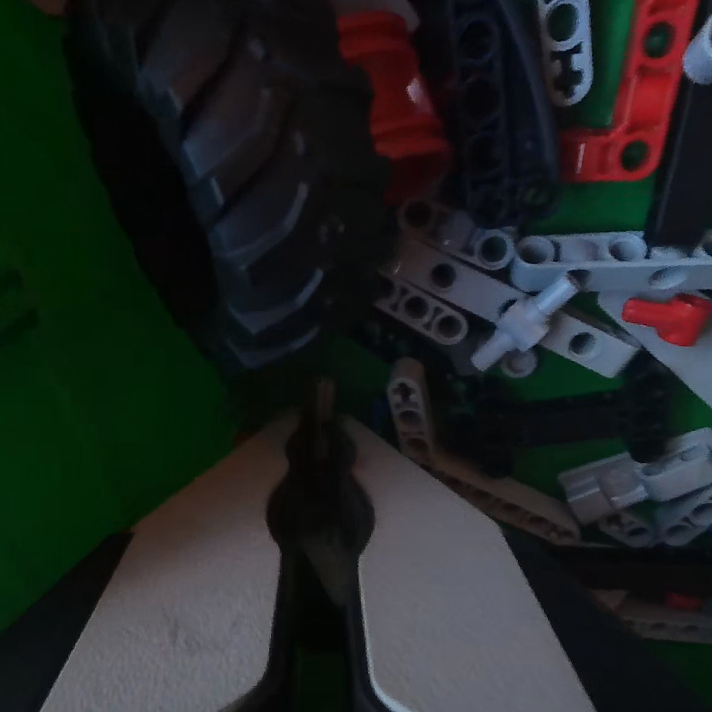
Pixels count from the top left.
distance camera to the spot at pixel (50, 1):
102 mm.
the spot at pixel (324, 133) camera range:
81 mm.
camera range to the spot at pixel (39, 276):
96 mm.
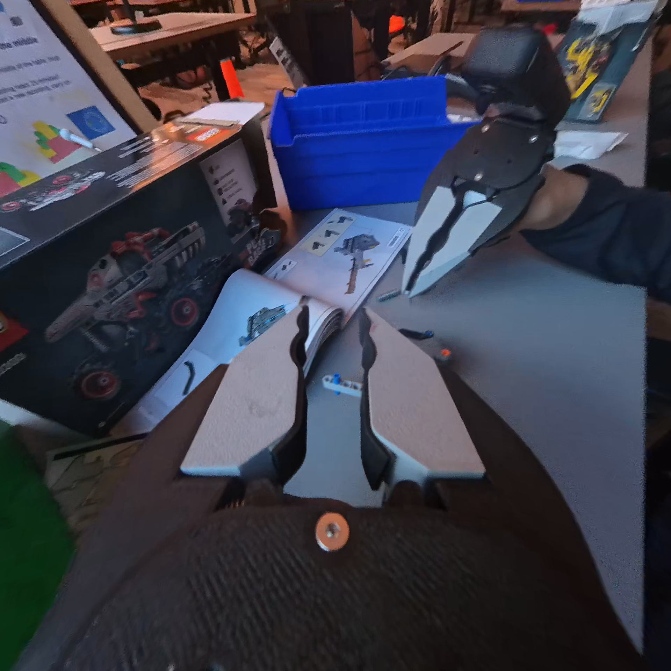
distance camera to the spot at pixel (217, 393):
83 mm.
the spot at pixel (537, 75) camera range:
168 mm.
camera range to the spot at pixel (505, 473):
63 mm.
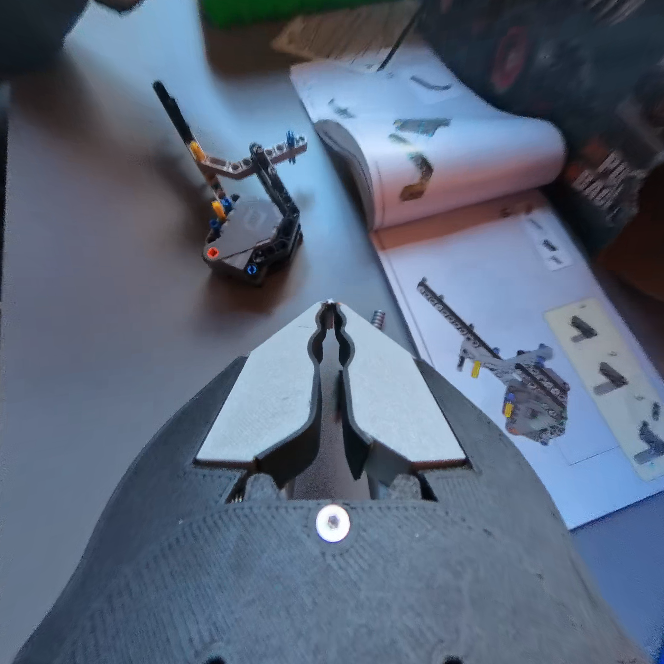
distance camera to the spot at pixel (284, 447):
67 mm.
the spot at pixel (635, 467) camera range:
150 mm.
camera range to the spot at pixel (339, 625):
39 mm.
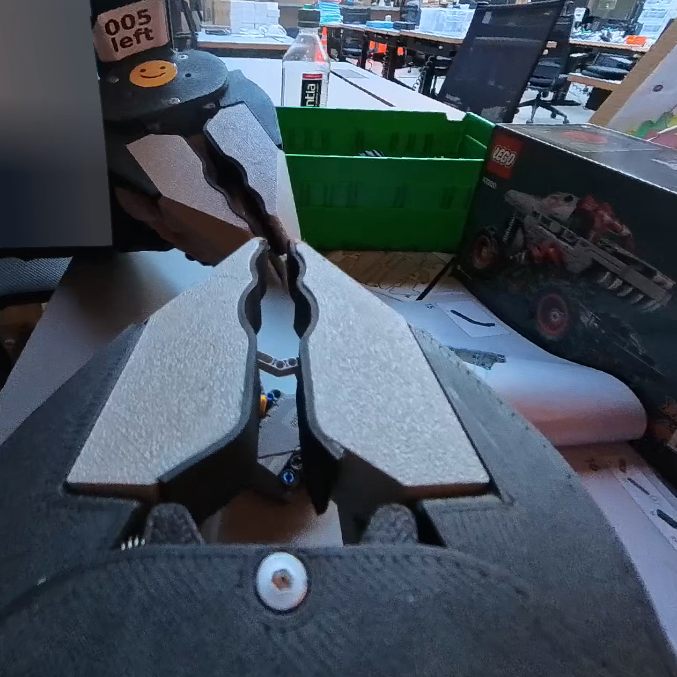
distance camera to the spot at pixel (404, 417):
79 mm.
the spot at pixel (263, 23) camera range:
3315 mm.
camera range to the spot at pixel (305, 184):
386 mm.
